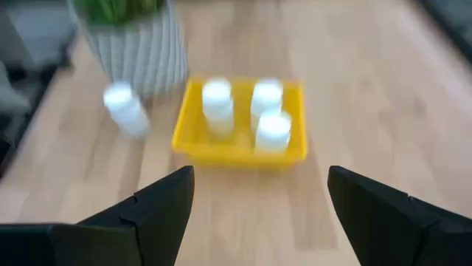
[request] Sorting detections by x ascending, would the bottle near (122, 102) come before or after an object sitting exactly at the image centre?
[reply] before
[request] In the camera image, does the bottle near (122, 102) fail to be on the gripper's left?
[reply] no
